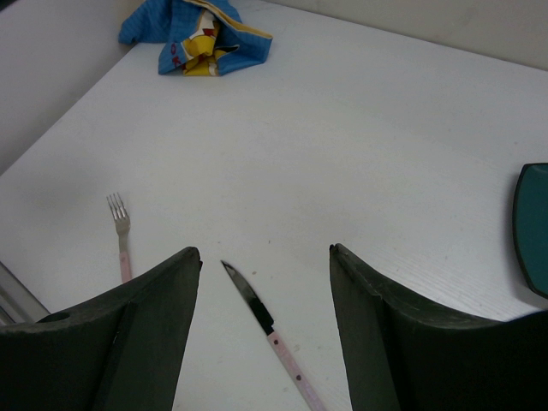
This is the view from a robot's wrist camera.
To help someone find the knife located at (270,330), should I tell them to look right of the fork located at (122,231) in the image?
Yes
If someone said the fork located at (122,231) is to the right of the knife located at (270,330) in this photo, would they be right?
No
